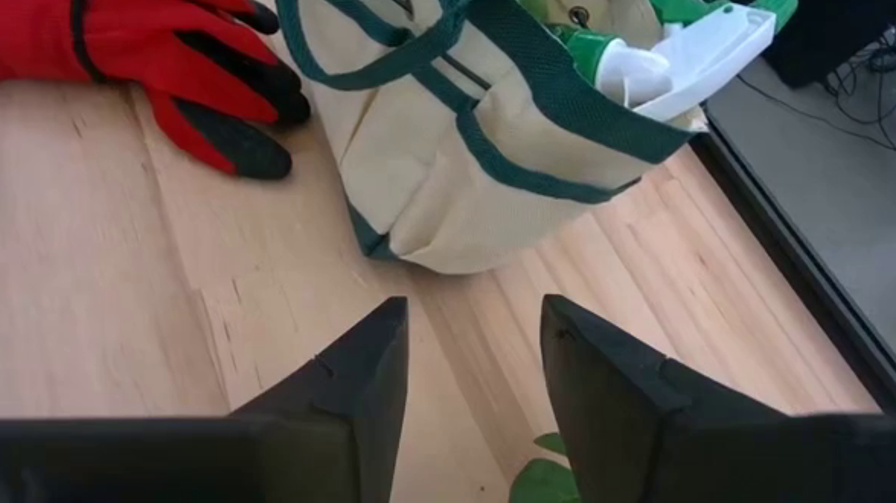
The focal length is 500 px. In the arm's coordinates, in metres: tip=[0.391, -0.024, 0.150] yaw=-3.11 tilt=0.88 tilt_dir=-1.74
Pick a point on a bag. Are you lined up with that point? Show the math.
Bag: at (485, 145)
Going straight down, the gripper lands at: (375, 418)
Gap right in the image ≈ 0.024 m
Gap up in the image ≈ 0.091 m
Image right, in the arm's axes = (cos(yaw), sin(yaw)) = (cos(-3.11), sin(-3.11)) = (-1.000, -0.032)
Image up, in the arm's axes = (-sin(yaw), cos(yaw)) = (0.032, -1.000)
Move = gap right · image right + gap up · image up = 0.024 · (-1.000, -0.032) + 0.091 · (0.032, -1.000) = (-0.021, -0.092) m
Target = tip + move = (0.391, -0.024) + (-0.021, -0.092) = (0.370, -0.116) m
Distance to move = √((-0.021)² + (-0.092)²) = 0.094 m
Lined up (within 0.02 m)? 0.094 ≥ 0.02, so no
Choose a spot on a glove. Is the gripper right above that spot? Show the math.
Glove: at (122, 20)
Going straight down, the gripper lands at: (375, 418)
Gap right in the image ≈ -0.150 m
Gap up in the image ≈ 0.181 m
Image right, in the arm's axes = (cos(yaw), sin(yaw)) = (cos(-3.11), sin(-3.11)) = (-1.000, -0.032)
Image up, in the arm's axes = (-sin(yaw), cos(yaw)) = (0.032, -1.000)
Move = gap right · image right + gap up · image up = -0.150 · (-1.000, -0.032) + 0.181 · (0.032, -1.000) = (0.156, -0.176) m
Target = tip + move = (0.391, -0.024) + (0.156, -0.176) = (0.547, -0.200) m
Distance to move = √(0.156² + (-0.176)²) = 0.235 m
Lined up (within 0.02 m)? 0.235 ≥ 0.02, so no
